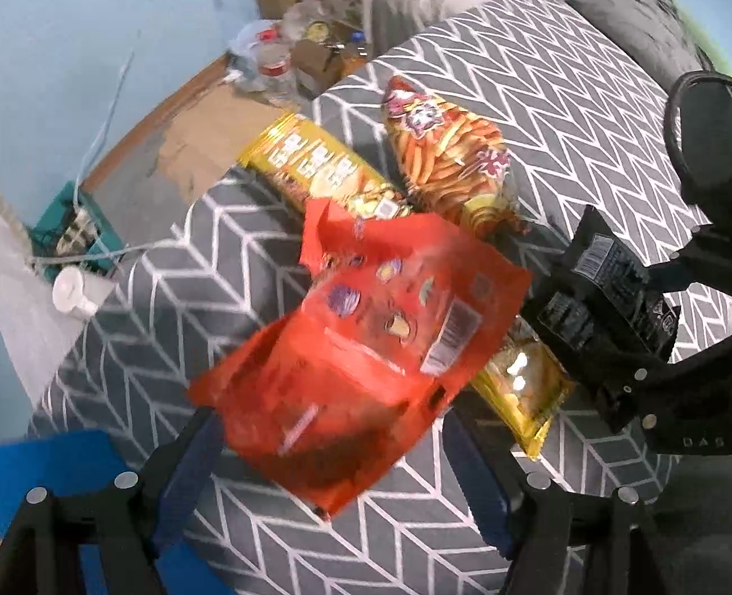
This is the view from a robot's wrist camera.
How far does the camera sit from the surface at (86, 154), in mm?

Roughly 805 mm

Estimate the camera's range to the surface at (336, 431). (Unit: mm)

Roughly 134 mm

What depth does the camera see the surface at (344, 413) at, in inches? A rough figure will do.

Roughly 5 in

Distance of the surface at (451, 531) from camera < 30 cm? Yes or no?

Yes

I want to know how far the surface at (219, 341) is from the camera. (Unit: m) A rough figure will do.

Roughly 0.17 m

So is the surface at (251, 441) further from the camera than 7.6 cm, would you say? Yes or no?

Yes

